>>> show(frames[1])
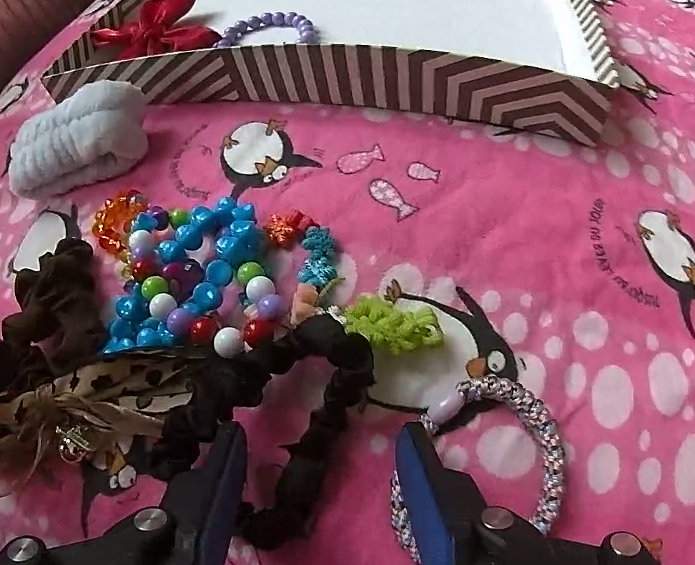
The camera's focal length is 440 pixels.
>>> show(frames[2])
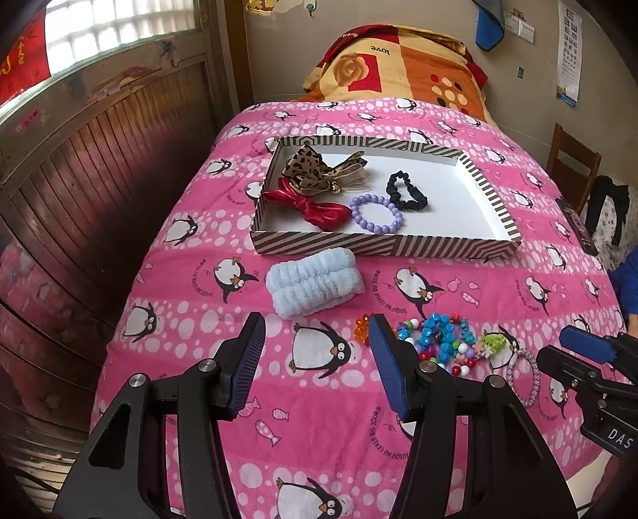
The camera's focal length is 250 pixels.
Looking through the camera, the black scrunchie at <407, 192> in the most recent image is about 33.0 cm away.
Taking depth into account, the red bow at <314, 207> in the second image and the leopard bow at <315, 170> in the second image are 5.6 cm apart.
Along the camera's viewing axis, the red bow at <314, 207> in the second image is 28.1 cm out.
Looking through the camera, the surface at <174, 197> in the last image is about 50.9 cm away.
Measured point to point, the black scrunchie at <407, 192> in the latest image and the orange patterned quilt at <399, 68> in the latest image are 47.9 cm apart.
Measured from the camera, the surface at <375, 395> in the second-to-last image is 13.5 cm away.
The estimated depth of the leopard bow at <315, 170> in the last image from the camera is 29.9 cm.
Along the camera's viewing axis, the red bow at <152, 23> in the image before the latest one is 25.1 cm out.
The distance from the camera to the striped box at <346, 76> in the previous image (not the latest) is 18.6 cm.
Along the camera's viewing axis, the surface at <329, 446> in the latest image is 15.2 cm out.
